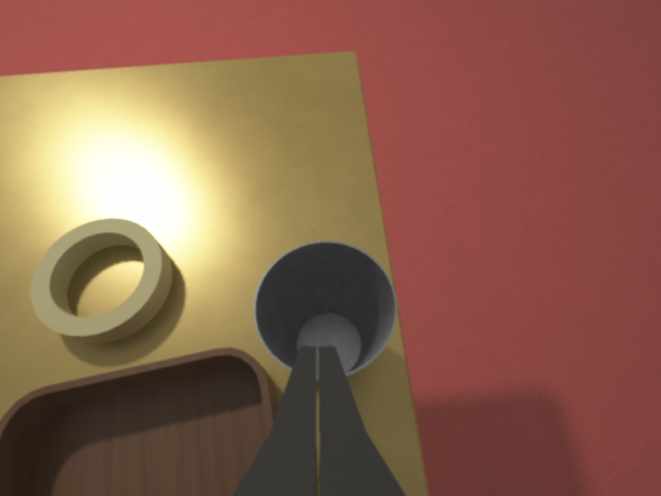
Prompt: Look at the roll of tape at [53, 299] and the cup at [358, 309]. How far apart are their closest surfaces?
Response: 113mm

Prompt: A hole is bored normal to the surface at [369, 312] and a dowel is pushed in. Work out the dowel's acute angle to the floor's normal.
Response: 80 degrees

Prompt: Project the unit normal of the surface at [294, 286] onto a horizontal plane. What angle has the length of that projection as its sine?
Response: 81 degrees

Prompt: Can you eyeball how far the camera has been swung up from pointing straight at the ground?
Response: 27 degrees

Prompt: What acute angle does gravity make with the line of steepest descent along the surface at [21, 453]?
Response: 0 degrees

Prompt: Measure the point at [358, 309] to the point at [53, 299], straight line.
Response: 246mm

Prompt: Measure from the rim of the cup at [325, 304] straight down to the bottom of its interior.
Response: 100mm

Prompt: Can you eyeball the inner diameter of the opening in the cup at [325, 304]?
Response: 82mm

